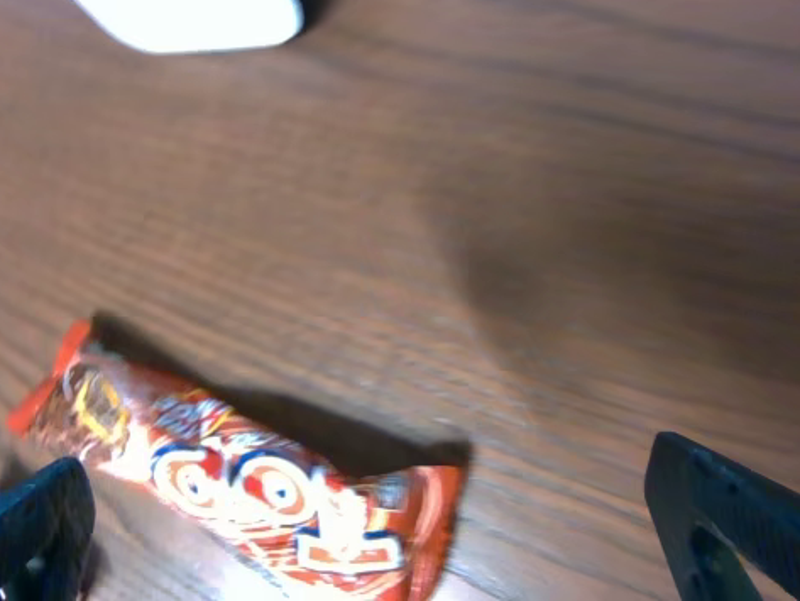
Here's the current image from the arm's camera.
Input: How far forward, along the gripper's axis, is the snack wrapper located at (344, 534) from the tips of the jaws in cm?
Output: 5 centimetres
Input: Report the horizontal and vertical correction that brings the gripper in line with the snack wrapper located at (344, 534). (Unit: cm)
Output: 0 centimetres to the left; 6 centimetres down
